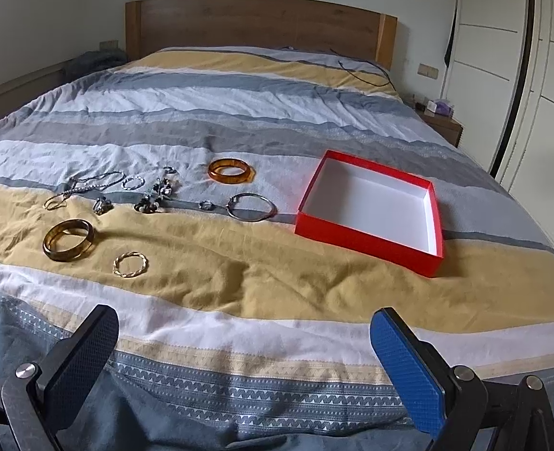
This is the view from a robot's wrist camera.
### Find the distance between the spot at pixel <450, 81> and the spot at pixel <323, 247>. Measure in millimeters.
2141mm

### Checking: how far is the spot at pixel <363, 21> from my camera right now, in millimeters?
1555mm

### Is the camera closer to the spot at pixel <66, 328> than to the spot at pixel <69, 97>?
Yes

